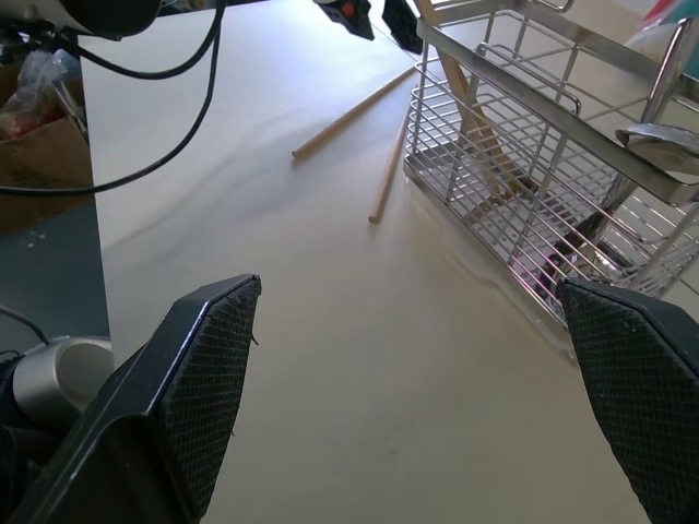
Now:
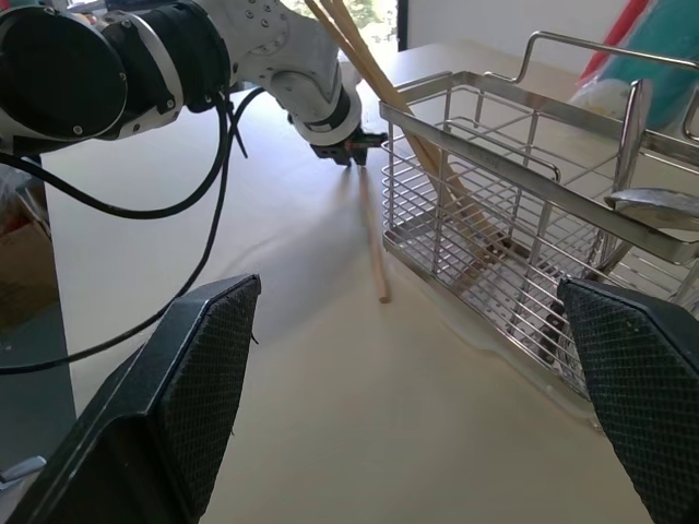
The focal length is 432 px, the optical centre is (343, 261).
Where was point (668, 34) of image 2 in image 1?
out of view
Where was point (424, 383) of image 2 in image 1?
[422, 301]
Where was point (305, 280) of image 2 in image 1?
[324, 194]
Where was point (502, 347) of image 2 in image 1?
[501, 278]
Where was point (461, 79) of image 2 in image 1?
[507, 2]
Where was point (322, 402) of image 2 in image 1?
[326, 304]
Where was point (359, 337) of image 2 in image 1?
[368, 253]
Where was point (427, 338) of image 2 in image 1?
[432, 262]
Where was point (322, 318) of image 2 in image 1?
[336, 231]
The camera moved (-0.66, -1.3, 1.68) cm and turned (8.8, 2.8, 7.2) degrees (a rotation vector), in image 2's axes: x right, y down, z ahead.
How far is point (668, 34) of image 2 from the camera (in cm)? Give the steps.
Match in image 1: out of view, so can't triangulate
Depth ≈ 45.4 cm
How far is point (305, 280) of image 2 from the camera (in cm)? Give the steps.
Match in image 1: (324, 194)
Lens distortion: small
Corrected for the turn = (324, 194) rotated by (-8.8, -2.8, -7.2) degrees = (299, 265)
Shift in y = 265 - 280 = -15 px
Pixels from centre = 265 - 261 = 4 px
Depth = (focal length · move down - pixels from centre · move ahead) / shift = (432 · (-1.3) - 4 · 1.68) / (-15) = (-561.6 - 6.72) / (-15) = -568.32 / (-15) = 37.9 cm
